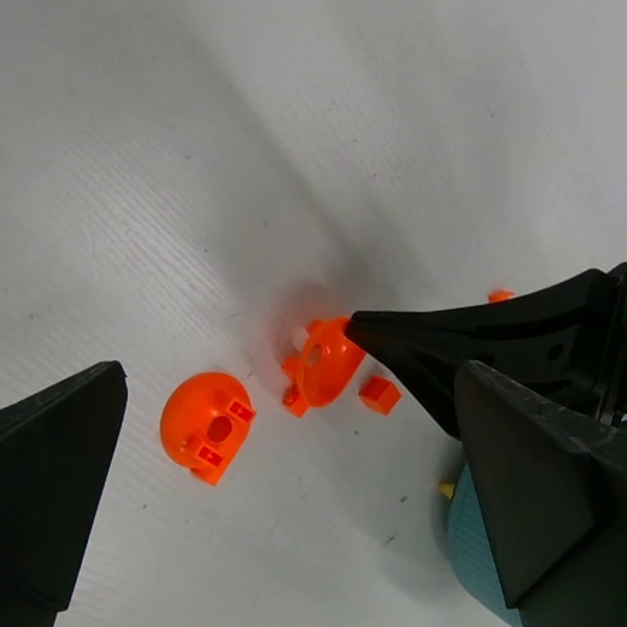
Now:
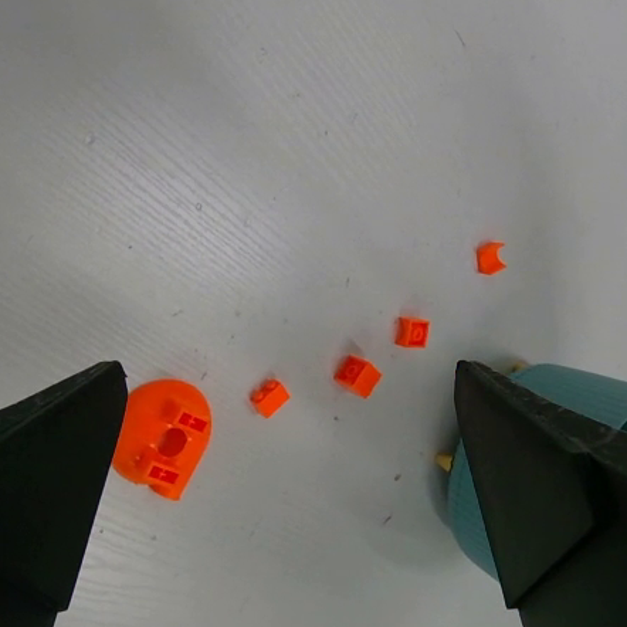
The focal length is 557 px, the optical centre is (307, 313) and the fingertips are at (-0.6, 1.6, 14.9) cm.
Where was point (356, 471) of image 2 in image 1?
[368, 486]
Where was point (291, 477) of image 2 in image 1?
[312, 481]
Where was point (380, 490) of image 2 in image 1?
[387, 509]
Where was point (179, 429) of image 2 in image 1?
[227, 418]
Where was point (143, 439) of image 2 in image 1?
[196, 422]
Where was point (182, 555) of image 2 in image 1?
[210, 542]
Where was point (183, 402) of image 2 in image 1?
[232, 394]
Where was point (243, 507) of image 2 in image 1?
[267, 503]
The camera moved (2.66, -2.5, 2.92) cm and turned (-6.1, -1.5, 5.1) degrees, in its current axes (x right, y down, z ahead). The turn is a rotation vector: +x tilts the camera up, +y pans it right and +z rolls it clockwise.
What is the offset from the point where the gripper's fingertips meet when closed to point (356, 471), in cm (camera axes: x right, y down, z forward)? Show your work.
Match in image 1: (368, 486)
Lens distortion: small
Without the rotation = (368, 486) rotated by (6.1, 1.5, -5.1) degrees = (393, 417)
Shift in y = 417 - 471 = -54 px
Pixels from centre = 417 - 313 = 104 px
Depth = (focal length × move down - pixels from centre × move ahead) / shift = (557 × (-2.5) - 104 × 2.92) / (-54) = (-1392.5 - 303.68) / (-54) = -1696.18 / (-54) = 31.4 cm
Right of the camera = (x - centre x) × depth / focal length = (356 - 307) × 31.4 / 557 = 2.8 cm
Down from the camera = (y - centre y) × depth / focal length = (471 - 313) × 31.4 / 557 = 8.9 cm
From the fingertips = (right, down, depth) - fingertips = (2.8, 8.9, 31.4) - (-0.6, 1.6, 14.9) = (3.4, 7.3, 16.5) cm
Between the fingers? no
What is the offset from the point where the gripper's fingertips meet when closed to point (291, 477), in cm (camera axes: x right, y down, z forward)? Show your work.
Match in image 1: (312, 481)
Lens distortion: small
Without the rotation = (312, 481) rotated by (6.1, 1.5, -5.1) degrees = (338, 417)
Shift in y = 417 - 477 = -60 px
Pixels from centre = 417 - 313 = 104 px
Depth = (focal length × move down - pixels from centre × move ahead) / shift = (557 × (-2.5) - 104 × 2.92) / (-60) = (-1392.5 - 303.68) / (-60) = -1696.18 / (-60) = 28.3 cm
Right of the camera = (x - centre x) × depth / focal length = (291 - 307) × 28.3 / 557 = -0.8 cm
Down from the camera = (y - centre y) × depth / focal length = (477 - 313) × 28.3 / 557 = 8.3 cm
From the fingertips = (right, down, depth) - fingertips = (-0.8, 8.3, 28.3) - (-0.6, 1.6, 14.9) = (-0.2, 6.7, 13.4) cm
Between the fingers? no
